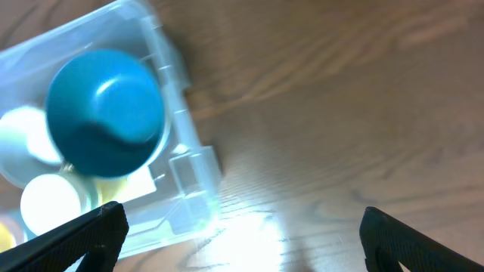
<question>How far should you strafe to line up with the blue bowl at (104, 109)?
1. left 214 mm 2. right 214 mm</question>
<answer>1.</answer>
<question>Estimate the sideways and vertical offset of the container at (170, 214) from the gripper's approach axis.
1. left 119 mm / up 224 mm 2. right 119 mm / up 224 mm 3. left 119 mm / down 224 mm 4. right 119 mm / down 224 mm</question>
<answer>3.</answer>
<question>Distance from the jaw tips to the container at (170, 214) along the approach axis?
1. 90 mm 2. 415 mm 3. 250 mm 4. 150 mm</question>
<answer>3.</answer>
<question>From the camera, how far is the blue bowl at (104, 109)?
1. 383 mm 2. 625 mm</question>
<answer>1.</answer>
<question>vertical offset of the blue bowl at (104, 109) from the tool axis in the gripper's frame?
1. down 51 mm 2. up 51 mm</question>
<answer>1.</answer>
